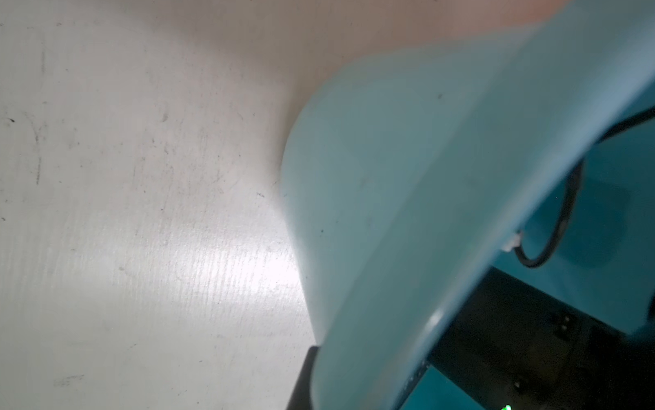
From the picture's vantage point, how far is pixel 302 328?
27.6 cm

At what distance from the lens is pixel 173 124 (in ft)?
0.608

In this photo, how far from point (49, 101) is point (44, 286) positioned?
0.368 ft

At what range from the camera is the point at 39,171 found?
6.66 inches

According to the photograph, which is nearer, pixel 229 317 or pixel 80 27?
pixel 80 27

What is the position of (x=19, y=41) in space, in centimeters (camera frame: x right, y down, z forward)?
(-16.1, -8.0, 15.0)

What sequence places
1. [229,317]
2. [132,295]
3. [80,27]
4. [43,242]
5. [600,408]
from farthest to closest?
[229,317] → [132,295] → [43,242] → [80,27] → [600,408]

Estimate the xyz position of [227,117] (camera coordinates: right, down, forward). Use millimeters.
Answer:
(-70, -57, 195)

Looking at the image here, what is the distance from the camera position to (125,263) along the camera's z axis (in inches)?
7.90

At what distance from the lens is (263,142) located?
0.685 ft

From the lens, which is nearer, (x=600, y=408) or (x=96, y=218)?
(x=600, y=408)

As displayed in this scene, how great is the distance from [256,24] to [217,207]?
12.3 cm

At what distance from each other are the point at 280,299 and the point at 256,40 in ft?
0.653

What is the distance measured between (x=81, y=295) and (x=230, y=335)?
11.1cm

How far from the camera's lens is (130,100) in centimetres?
17.4

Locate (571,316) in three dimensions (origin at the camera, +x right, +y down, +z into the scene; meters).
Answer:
(0.116, 0.049, 0.124)

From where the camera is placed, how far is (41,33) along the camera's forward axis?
0.152 meters

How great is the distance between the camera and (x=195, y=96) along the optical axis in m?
0.185

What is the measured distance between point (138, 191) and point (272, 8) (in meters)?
0.146

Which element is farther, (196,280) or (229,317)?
(229,317)

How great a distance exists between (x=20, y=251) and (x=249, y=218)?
0.137m

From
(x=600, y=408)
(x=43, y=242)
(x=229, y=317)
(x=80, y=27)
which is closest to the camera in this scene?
(x=600, y=408)

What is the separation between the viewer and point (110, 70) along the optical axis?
166mm
